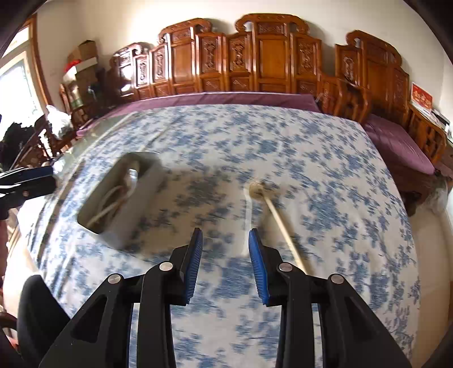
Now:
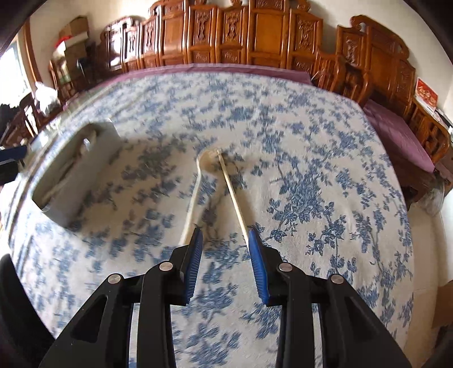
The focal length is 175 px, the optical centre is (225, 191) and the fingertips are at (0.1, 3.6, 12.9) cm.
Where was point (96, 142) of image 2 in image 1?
[141, 172]
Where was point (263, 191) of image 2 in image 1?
[296, 210]
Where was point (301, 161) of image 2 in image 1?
[321, 184]
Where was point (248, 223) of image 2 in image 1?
[290, 234]
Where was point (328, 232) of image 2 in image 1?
[346, 235]
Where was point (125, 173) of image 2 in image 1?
[178, 200]
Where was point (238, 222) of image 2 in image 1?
[282, 234]
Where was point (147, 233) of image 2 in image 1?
[212, 249]
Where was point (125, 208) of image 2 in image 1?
[185, 230]
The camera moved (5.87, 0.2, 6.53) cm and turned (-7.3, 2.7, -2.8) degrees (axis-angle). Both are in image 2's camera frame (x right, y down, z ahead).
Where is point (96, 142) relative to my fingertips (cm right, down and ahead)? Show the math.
Match in image 1: (141, 172)
Lens distortion: too large to triangulate
Depth ≈ 22.2 cm
Right of the camera ≈ -21.4 cm
Down from the camera ≈ -8.1 cm
From the fingertips = (right, down, depth) - fingertips = (-21.4, -8.1, 22.2) - (0.1, 3.6, 12.9) = (-21.5, -11.7, 9.3) cm
Between the fingers? no
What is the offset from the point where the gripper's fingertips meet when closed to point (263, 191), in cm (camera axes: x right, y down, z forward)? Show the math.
Match in image 1: (296, 210)
Lens distortion: too large to triangulate
Depth ≈ 22.0 cm
Right of the camera = (x - centre x) × depth / focal length = (263 - 225) × 22.0 / 175 = 4.8 cm
Down from the camera = (y - centre y) × depth / focal length = (191 - 191) × 22.0 / 175 = 0.0 cm
From the fingertips = (right, down, depth) - fingertips = (4.8, 0.0, 22.0) - (0.1, 3.6, 12.9) = (4.7, -3.6, 9.1) cm
Between the fingers? no
